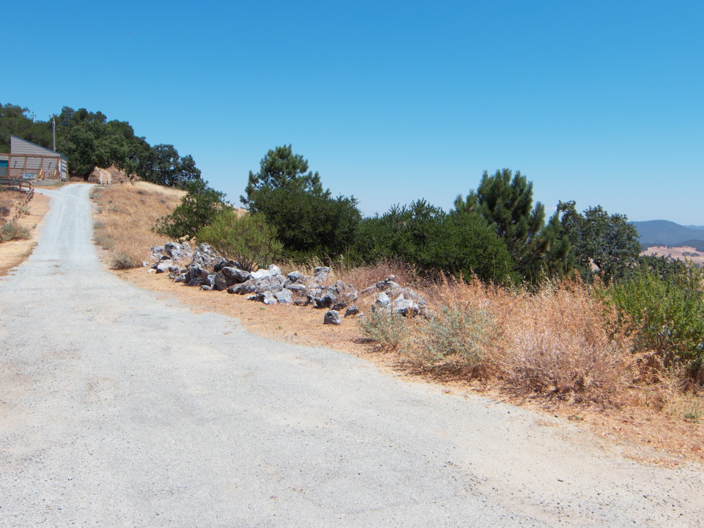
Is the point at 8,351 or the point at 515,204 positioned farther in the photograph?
the point at 515,204

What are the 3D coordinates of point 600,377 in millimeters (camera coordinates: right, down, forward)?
(2657, 1205, 5664)

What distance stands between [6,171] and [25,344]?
5629cm

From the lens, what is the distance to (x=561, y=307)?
7036 mm

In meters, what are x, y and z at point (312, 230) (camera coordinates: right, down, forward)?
(-1.44, -1.21, 19.69)

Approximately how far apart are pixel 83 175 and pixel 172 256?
5432 cm

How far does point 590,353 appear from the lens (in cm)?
582

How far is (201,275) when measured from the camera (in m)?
15.8

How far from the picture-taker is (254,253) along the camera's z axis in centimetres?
1671

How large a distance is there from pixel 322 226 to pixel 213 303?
771cm

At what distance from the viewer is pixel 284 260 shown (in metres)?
18.7

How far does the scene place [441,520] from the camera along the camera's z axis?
3.28 m

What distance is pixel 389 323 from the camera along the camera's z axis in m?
8.36

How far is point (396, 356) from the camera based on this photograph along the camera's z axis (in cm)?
780

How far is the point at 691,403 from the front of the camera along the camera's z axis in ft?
18.1

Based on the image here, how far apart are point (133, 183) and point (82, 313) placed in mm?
53951

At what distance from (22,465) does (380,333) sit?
5.14 metres

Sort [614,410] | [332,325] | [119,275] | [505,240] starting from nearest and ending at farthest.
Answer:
1. [614,410]
2. [332,325]
3. [119,275]
4. [505,240]

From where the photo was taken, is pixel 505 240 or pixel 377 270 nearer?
pixel 377 270

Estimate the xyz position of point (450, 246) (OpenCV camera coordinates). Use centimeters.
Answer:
(251, -44, 1365)

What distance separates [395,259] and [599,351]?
889 centimetres

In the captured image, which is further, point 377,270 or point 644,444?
point 377,270

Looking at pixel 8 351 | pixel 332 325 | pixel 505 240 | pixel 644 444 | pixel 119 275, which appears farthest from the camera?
pixel 505 240
